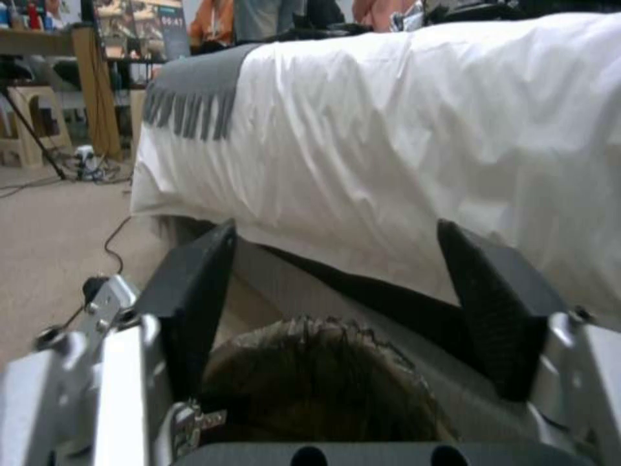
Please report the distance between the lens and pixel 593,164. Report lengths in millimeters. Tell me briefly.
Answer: The distance from the camera to pixel 593,164 is 287mm.
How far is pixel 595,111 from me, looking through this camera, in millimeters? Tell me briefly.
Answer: The distance from the camera to pixel 595,111 is 293mm.
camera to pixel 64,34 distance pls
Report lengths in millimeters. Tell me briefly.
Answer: The camera is separated from pixel 64,34 by 2468mm.
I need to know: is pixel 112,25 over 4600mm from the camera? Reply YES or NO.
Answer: NO.
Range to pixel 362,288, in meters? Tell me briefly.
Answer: Measured from the camera, pixel 362,288 is 0.592m away.
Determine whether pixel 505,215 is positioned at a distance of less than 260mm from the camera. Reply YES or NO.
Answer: NO.
